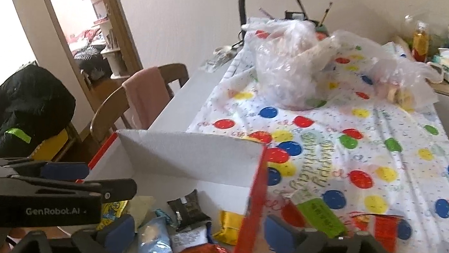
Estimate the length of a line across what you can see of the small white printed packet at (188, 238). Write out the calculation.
Real span ≈ 5.6 cm
Opposite edges: (172, 245), (206, 232)
Apparent span = √((206 − 172)² + (245 − 232)²) = 36 px
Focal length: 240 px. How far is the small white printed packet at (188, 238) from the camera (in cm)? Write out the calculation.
Distance from the camera = focal length × real span ÷ apparent span = 240 × 5.6 ÷ 36 = 37.3 cm
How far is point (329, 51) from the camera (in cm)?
43.2
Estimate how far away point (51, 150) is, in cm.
163.6
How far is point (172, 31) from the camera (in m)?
1.027
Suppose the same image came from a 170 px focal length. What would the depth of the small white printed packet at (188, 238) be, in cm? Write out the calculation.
Distance from the camera = focal length × real span ÷ apparent span = 170 × 5.6 ÷ 36 = 26.4 cm
